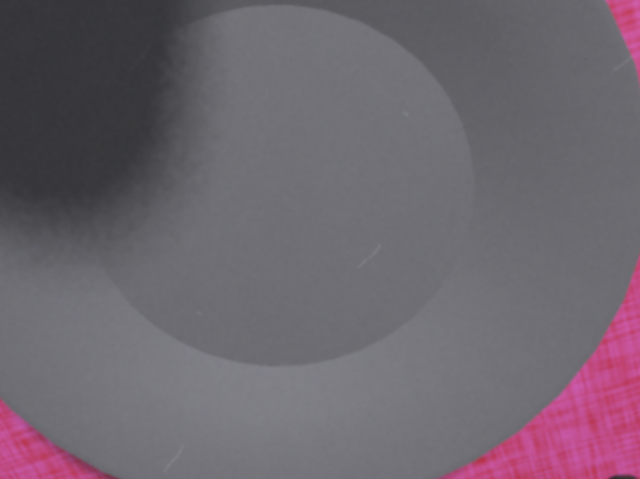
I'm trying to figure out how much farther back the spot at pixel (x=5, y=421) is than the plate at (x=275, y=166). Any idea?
roughly 4 cm
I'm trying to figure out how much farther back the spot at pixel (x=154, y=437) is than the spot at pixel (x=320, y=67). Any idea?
roughly 4 cm
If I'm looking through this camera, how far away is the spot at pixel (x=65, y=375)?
roughly 23 cm
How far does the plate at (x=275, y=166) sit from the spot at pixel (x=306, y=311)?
roughly 5 cm
